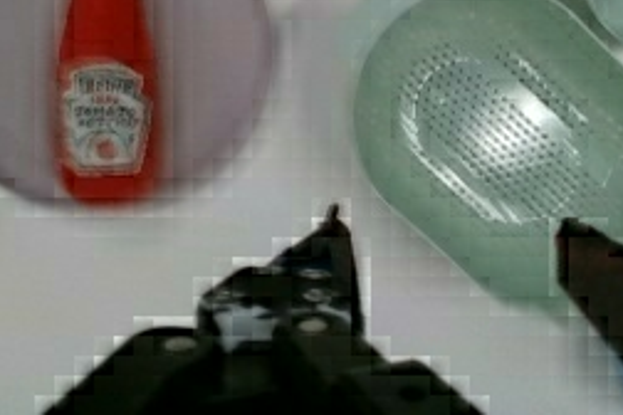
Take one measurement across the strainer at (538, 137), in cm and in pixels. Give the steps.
True span ≈ 17.5 cm
Edges: (436, 243), (615, 59)
Span in pixels = sqrt((615 - 436)^2 + (243 - 59)^2) = 257 px
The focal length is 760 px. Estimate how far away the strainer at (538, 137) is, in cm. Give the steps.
Distance = focal length * true span / span in pixels = 760 * 17.5 / 257 = 51.8 cm
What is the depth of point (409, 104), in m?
0.529
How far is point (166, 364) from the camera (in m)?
0.099
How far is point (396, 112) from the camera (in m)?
0.529
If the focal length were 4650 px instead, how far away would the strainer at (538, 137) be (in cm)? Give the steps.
Distance = focal length * true span / span in pixels = 4650 * 17.5 / 257 = 316.6 cm
